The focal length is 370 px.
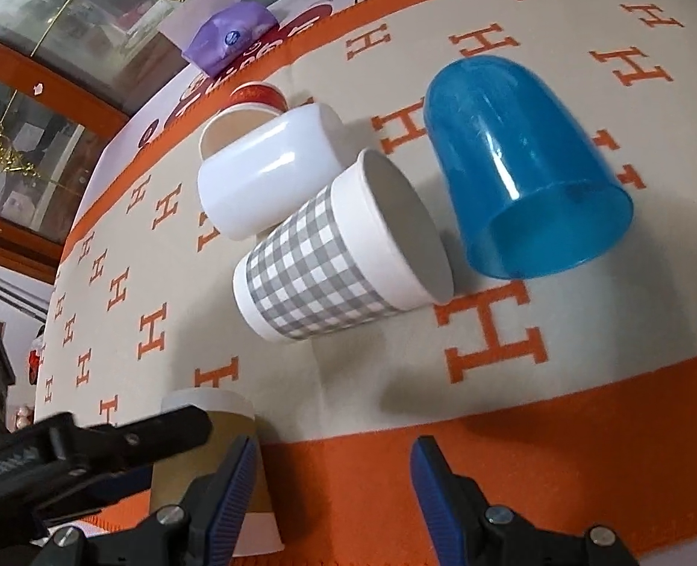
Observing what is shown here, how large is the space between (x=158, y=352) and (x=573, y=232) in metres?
0.299

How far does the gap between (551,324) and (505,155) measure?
0.074 m

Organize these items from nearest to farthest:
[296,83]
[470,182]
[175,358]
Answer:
[470,182] < [175,358] < [296,83]

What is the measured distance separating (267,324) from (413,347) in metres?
0.068

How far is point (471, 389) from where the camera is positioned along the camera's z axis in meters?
0.149

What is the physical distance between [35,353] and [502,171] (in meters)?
1.644

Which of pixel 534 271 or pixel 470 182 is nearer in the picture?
pixel 470 182

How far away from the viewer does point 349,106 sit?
0.266 m

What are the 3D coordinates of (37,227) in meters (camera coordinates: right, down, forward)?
(-1.110, -0.263, 0.975)

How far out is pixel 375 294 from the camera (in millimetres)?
137

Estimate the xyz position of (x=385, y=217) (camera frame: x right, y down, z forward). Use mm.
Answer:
(12, -22, 124)

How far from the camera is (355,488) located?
0.506 ft

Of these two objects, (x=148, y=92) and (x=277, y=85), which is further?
(x=148, y=92)

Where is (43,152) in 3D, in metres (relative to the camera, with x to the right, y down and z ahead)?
(-0.937, -0.471, 0.816)

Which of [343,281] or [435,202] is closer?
[343,281]

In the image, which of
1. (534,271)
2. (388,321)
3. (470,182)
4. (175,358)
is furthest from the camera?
(175,358)

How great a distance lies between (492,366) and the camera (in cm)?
14.8

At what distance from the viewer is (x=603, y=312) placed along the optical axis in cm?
13.1

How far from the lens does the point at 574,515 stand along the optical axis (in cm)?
10.4

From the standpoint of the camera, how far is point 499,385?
5.62 inches

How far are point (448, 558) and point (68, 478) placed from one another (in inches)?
4.53

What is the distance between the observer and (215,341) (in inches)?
9.43

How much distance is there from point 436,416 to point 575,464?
0.066 metres
